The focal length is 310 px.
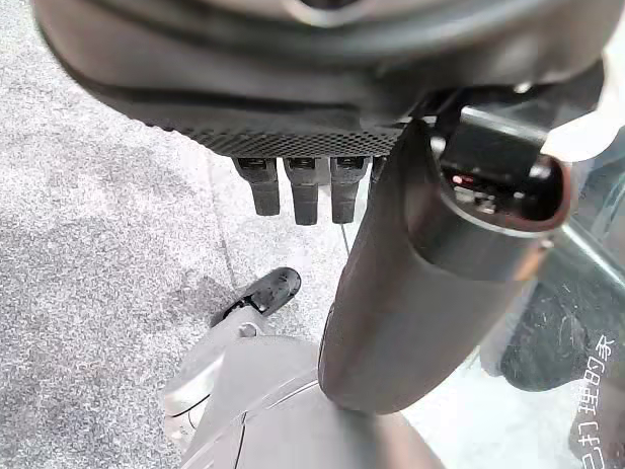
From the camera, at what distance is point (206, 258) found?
1.841 feet

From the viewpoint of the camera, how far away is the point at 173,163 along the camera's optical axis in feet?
1.897

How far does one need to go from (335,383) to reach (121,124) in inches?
25.11

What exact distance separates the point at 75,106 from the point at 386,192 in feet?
2.283

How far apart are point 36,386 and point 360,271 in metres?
0.640

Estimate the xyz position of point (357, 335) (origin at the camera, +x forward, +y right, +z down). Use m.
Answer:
(0.078, 0.012, 0.026)

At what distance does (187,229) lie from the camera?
1.847 feet

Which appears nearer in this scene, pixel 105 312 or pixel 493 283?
pixel 493 283

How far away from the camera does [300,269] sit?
23.58 inches

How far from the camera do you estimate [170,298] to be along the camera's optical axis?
1.767ft

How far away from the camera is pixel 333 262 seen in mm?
617

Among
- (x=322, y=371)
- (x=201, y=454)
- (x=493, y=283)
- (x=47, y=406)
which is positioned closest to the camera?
(x=493, y=283)

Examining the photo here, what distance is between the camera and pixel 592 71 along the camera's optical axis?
0.146ft

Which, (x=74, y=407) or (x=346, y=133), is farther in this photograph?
(x=74, y=407)

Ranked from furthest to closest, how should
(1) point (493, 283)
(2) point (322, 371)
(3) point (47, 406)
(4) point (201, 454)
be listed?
(3) point (47, 406) > (4) point (201, 454) > (2) point (322, 371) > (1) point (493, 283)

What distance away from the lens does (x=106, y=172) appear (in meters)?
0.552

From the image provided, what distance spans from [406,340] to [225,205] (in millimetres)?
556

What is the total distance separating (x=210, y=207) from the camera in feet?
1.898

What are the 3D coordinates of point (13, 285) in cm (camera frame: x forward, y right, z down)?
(49.9, -47.5, 8.1)

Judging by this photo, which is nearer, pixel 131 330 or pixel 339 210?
pixel 339 210

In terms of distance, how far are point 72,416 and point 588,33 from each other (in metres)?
0.677

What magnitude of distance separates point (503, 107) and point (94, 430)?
25.88 inches

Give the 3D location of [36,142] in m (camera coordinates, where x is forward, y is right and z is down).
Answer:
(0.540, -0.467, -0.156)
